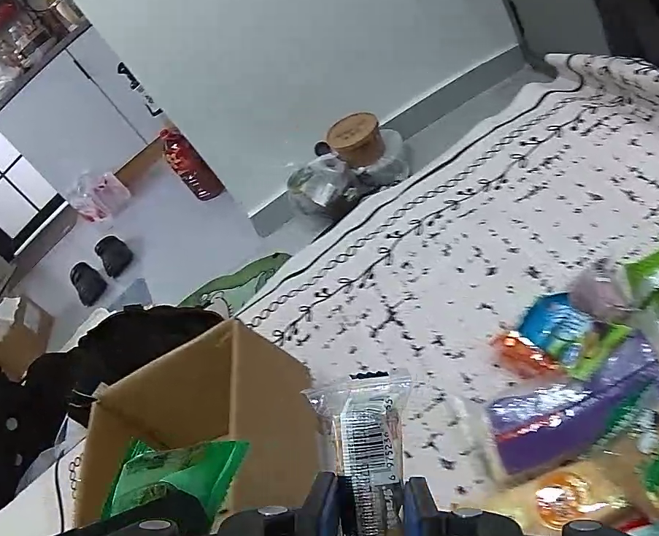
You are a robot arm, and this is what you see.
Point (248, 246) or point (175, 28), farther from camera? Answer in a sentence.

Ranking point (248, 246) and point (175, 28) by depth, the farther comes out as point (248, 246).

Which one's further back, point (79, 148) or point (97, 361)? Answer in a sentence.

Measured from the camera, the farther of point (79, 148) and point (97, 361) is point (79, 148).

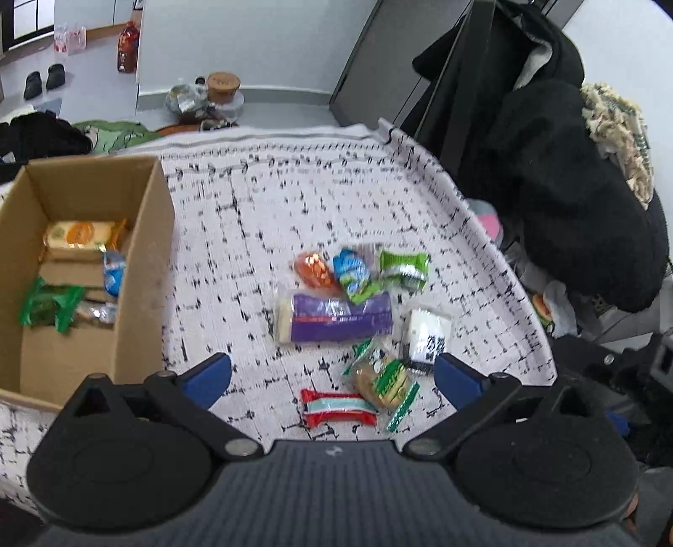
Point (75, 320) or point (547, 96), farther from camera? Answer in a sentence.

Ranking point (75, 320) and point (547, 96) by depth, the farther comes out as point (547, 96).

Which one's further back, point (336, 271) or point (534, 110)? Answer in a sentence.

Measured from the camera, the farther of point (336, 271) and point (534, 110) is point (534, 110).

